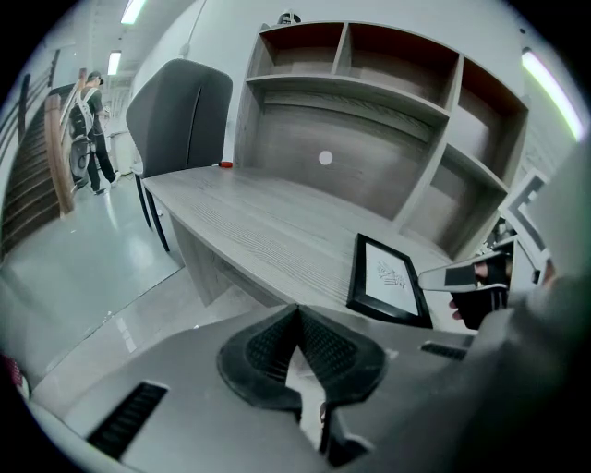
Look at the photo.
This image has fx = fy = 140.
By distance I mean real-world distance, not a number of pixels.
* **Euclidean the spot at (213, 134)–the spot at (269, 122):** 24.6 centimetres
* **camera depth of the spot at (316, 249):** 19.6 centimetres
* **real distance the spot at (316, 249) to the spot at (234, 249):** 11.0 centimetres
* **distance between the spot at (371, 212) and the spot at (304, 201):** 24.5 centimetres
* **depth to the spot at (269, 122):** 47.1 centimetres
